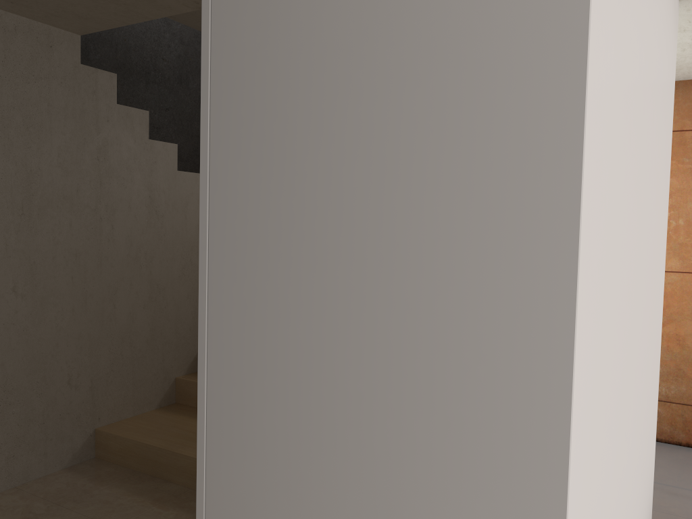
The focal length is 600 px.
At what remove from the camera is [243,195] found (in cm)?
95

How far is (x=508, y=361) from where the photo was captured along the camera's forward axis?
75cm

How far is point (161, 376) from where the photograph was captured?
4.09 meters

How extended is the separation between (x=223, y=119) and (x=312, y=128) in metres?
0.17

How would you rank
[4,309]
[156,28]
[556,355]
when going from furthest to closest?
[156,28] → [4,309] → [556,355]

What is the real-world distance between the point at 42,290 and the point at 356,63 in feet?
9.93

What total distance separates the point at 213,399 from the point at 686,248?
4053 millimetres

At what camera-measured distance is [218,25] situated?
963mm

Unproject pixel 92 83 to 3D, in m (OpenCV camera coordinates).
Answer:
(-1.49, -1.03, 3.51)

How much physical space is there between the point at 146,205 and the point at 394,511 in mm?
3432

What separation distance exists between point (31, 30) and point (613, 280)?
3285 mm

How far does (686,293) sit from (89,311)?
392 centimetres

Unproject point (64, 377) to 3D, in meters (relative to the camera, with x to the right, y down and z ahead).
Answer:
(-1.62, 0.68, 3.45)

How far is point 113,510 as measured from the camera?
118 inches

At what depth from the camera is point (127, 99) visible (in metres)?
4.70

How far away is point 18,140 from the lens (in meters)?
3.15

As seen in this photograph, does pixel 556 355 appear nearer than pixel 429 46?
Yes

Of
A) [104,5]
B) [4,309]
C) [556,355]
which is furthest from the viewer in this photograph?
[4,309]

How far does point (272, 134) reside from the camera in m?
0.92

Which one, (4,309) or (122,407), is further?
(122,407)

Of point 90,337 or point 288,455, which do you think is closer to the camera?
point 288,455

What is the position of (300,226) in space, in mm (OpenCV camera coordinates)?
(-68, -50, 896)

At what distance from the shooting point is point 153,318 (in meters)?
4.00
